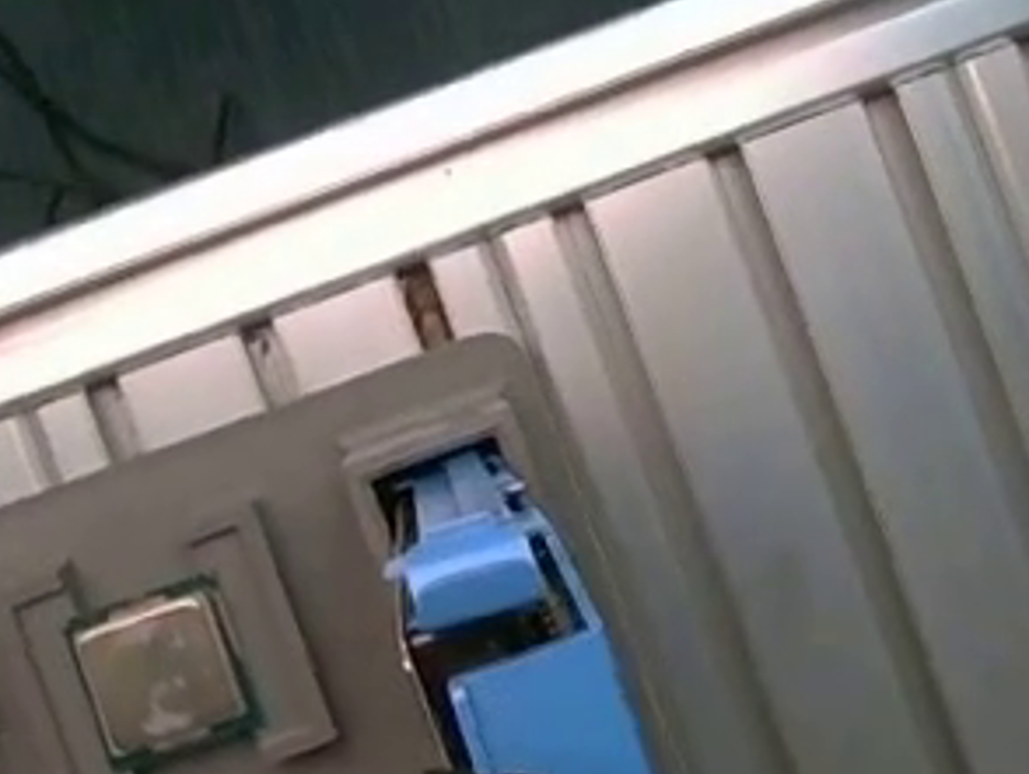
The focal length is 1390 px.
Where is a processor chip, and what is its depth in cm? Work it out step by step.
Position in the image: (162, 681)
Opposite edges: (137, 604), (185, 747)
Size in pixels = sqrt((185 - 137)**2 + (747 - 604)**2) = 151 px
True size ~ 3.5 cm
Distance from the camera = focal length * true size / size in pixels = 1390 * 3.5 / 151 = 32.2 cm
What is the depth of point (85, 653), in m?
0.313
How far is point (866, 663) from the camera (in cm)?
33.3
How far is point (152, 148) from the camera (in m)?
1.165
